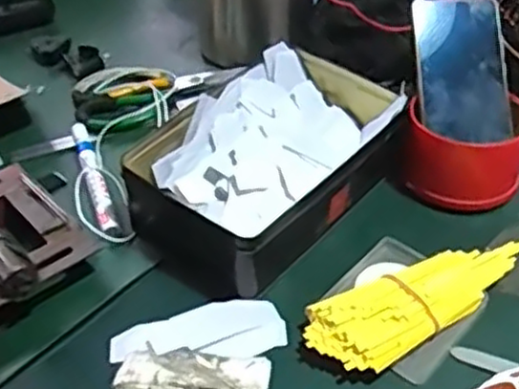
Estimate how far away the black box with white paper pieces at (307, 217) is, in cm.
61.2
